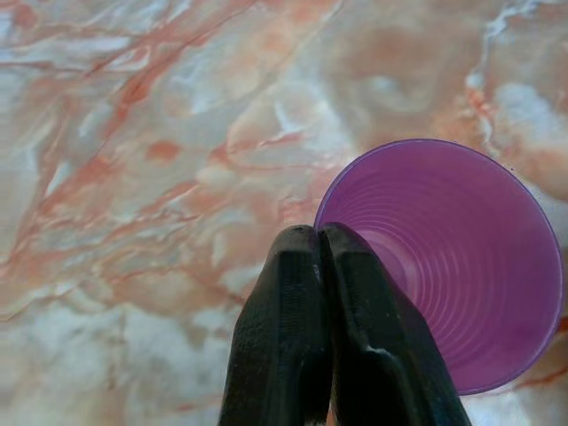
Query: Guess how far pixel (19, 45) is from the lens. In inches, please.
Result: Roughly 14 inches from the viewpoint.
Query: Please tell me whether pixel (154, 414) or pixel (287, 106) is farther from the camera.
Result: Farther: pixel (287, 106)
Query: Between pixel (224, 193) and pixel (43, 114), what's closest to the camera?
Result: Pretty sure it's pixel (224, 193).
